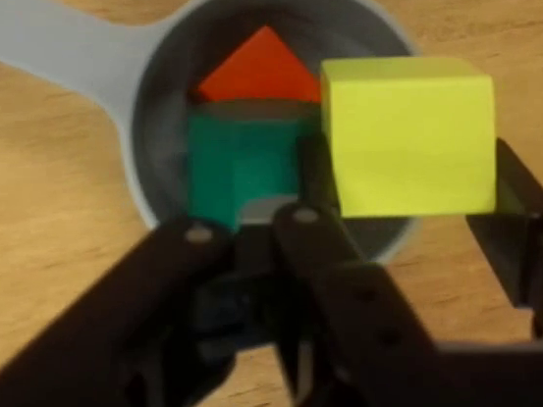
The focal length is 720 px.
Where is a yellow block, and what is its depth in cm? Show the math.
Position in the image: (407, 105)
Edges: (328, 139), (494, 133)
Apparent span = √((494 - 328)² + (139 - 133)²) = 166 px
Physical span ≈ 3.6 cm
Depth = focal length · physical span / apparent span = 720 · 3.6 / 166 = 15.6 cm
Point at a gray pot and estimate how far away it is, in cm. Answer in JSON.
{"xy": [133, 66], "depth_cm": 17.8}
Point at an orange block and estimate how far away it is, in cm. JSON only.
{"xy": [263, 74], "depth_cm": 20.9}
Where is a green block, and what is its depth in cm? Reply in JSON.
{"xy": [246, 132], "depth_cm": 18.2}
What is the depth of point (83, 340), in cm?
9.4
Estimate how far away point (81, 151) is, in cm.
23.3
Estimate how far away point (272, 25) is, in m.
0.23
